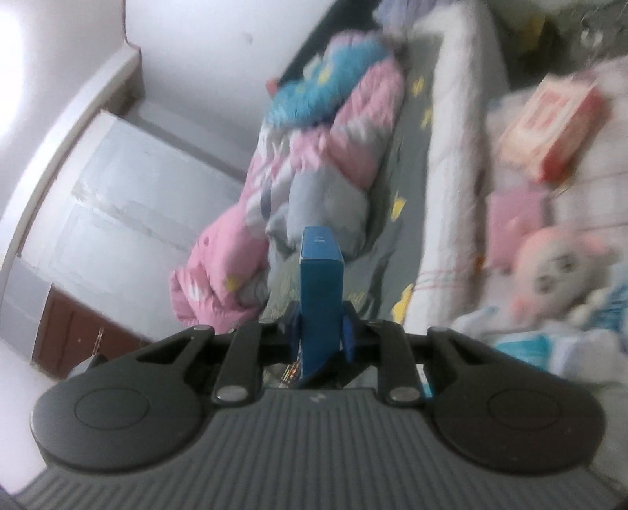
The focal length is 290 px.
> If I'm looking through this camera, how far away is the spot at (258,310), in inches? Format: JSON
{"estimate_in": 45.0}
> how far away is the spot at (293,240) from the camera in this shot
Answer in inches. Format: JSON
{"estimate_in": 27.0}
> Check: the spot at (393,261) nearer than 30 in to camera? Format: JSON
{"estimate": true}
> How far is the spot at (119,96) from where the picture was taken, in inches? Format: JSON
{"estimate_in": 110.6}
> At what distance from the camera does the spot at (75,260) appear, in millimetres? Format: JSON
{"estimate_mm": 2201}
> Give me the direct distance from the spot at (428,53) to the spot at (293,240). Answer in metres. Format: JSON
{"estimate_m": 0.790}
